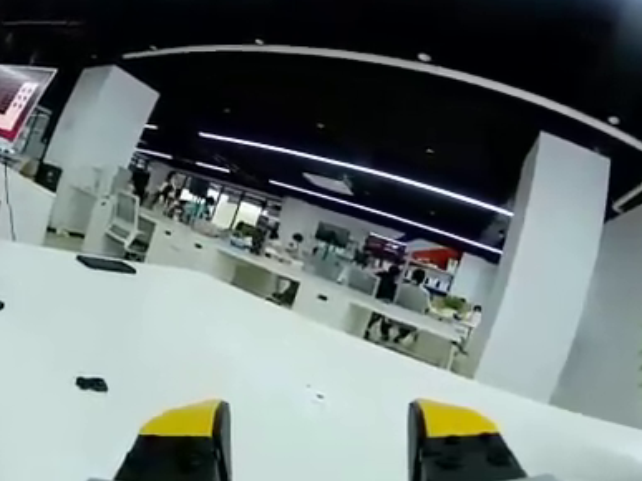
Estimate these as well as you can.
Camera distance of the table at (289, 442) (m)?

0.312

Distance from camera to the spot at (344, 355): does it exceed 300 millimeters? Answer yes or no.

yes

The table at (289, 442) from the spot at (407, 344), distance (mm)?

3939

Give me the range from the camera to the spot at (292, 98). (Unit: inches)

143.9

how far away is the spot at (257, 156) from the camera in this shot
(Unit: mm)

4273

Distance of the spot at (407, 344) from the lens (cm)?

396.1

